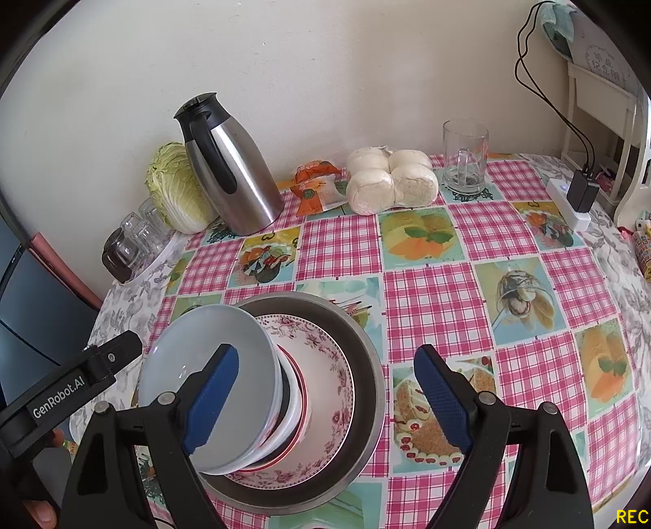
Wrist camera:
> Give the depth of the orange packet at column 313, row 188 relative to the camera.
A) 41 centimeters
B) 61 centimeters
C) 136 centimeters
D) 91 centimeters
A)
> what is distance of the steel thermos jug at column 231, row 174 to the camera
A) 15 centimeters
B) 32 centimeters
B)
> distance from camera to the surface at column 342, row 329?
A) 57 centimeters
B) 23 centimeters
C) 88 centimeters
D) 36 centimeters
B)
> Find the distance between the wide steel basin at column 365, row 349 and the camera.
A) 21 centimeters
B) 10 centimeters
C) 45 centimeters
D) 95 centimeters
A)
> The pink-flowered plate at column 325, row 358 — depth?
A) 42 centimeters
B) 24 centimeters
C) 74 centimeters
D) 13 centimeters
B)
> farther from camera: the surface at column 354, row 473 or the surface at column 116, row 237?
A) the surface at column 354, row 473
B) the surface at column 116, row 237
B)
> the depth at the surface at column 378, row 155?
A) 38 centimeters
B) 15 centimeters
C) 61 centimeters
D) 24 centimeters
A)
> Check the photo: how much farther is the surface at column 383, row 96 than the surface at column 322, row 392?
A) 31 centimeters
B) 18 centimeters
B)
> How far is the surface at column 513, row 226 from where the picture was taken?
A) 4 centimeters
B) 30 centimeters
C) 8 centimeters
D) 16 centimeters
B)
